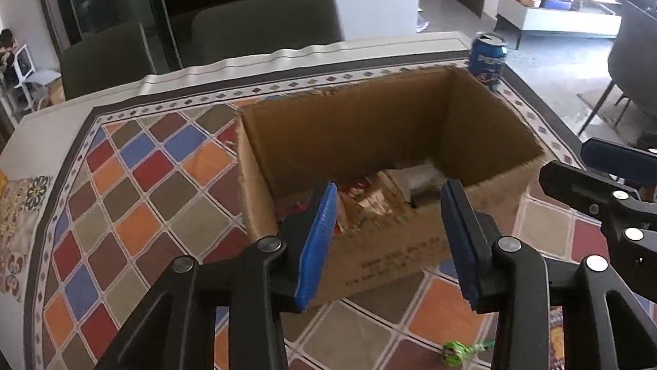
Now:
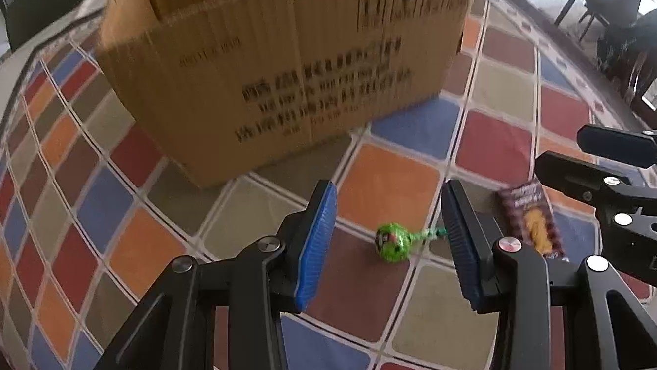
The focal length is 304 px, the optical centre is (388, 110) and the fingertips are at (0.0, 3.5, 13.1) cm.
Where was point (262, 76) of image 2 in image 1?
[377, 256]
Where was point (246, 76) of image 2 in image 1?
[365, 257]
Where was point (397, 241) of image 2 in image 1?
[458, 353]
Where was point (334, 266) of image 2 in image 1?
[406, 365]
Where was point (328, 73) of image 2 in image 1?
[423, 248]
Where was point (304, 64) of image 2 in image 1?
[408, 246]
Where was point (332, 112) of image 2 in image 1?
[416, 262]
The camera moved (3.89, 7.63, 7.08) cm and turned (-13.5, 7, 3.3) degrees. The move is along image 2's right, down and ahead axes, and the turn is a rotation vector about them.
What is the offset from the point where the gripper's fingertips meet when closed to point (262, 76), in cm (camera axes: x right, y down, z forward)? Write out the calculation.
Match in image 1: (377, 256)
Lens distortion: too large to triangulate
Depth ≈ 15.3 cm
Right of the camera ≈ -6.8 cm
Down from the camera ≈ -1.9 cm
Offset = (right, down, depth) − fingertips = (-6.8, -1.9, 15.3) − (0.0, 3.5, 13.1) = (-6.8, -5.4, 2.2) cm
Would closing now pinch that exact spot? no
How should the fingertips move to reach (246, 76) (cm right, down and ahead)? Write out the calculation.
Match in image 1: (365, 257)
Lens distortion: too large to triangulate
Depth ≈ 14.7 cm
Right of the camera ≈ -7.5 cm
Down from the camera ≈ -1.8 cm
Offset = (right, down, depth) − fingertips = (-7.5, -1.8, 14.7) − (0.0, 3.5, 13.1) = (-7.5, -5.3, 1.6) cm
Would closing now pinch that exact spot? no
